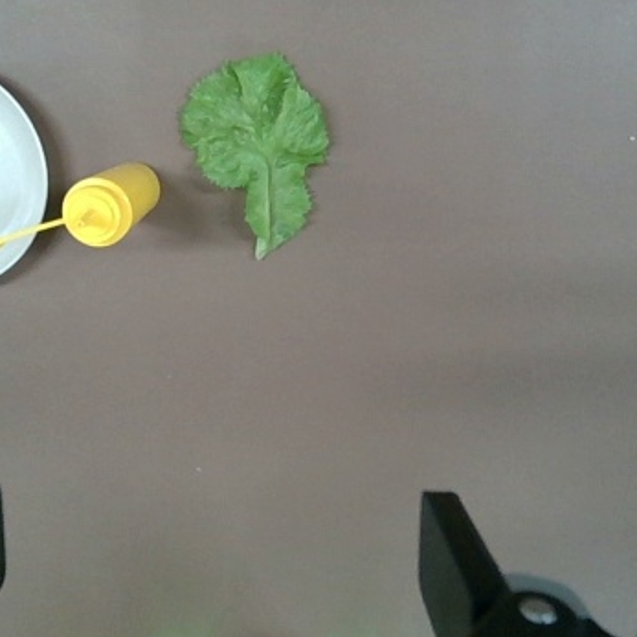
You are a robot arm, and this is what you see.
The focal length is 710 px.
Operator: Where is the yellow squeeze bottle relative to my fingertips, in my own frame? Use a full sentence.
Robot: From the current fingertip position, the yellow squeeze bottle is reached by moving 8.8 centimetres to the left, 5.3 centimetres up and 32.0 centimetres forward.
